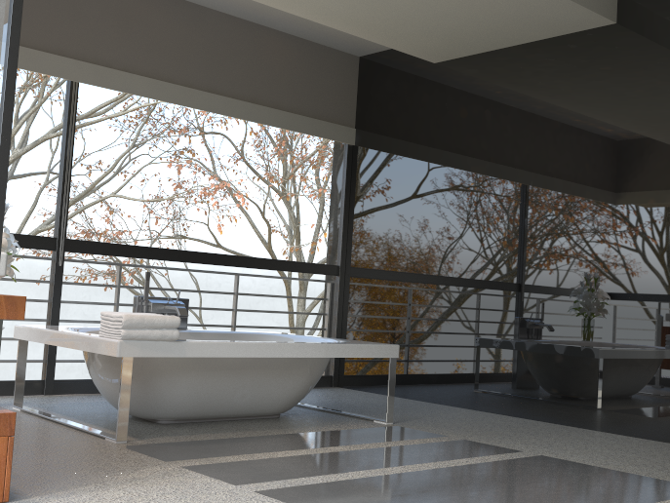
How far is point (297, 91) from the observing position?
24.3ft

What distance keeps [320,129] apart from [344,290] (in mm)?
1445

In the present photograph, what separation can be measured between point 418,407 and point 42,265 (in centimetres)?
334

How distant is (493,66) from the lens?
6666 mm

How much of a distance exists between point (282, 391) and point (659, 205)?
106 inches

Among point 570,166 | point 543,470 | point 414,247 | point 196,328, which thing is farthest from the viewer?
point 196,328

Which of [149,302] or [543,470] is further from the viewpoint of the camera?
[149,302]

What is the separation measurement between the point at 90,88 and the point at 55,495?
5.50 m

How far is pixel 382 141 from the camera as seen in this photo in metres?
7.55

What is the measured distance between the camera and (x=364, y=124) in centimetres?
775

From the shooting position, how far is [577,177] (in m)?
6.00

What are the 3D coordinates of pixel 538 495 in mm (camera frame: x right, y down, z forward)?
(850, 1018, 3578)

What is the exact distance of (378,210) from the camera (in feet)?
24.6

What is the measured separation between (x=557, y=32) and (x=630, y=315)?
210 centimetres

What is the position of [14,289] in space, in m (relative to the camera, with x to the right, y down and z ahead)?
(-2.61, 0.30, 7.15)

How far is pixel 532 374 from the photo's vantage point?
6.15m

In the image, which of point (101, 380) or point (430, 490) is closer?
point (430, 490)

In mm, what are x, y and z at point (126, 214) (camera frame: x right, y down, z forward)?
(-1870, -329, 7844)

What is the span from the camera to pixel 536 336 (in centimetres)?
615

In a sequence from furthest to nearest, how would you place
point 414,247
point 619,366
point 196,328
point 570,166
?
point 196,328 > point 414,247 > point 570,166 > point 619,366

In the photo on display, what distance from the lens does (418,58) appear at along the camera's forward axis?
730 centimetres

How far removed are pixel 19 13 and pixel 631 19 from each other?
4904 millimetres

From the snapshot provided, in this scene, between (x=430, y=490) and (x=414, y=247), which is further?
(x=414, y=247)
